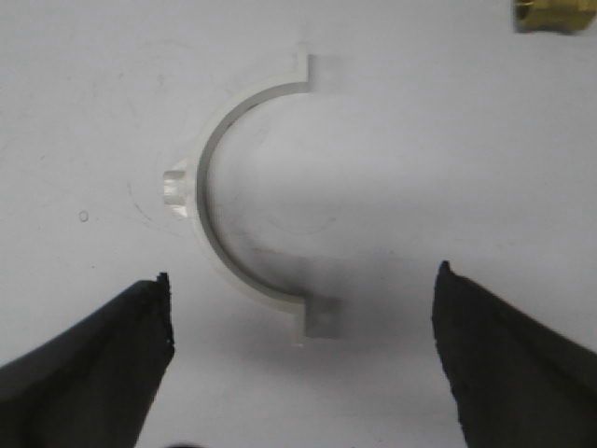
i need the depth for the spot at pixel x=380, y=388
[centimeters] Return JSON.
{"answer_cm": 24}
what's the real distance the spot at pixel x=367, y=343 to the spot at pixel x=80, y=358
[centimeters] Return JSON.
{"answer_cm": 19}
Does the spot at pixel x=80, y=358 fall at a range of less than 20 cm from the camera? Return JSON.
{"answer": true}
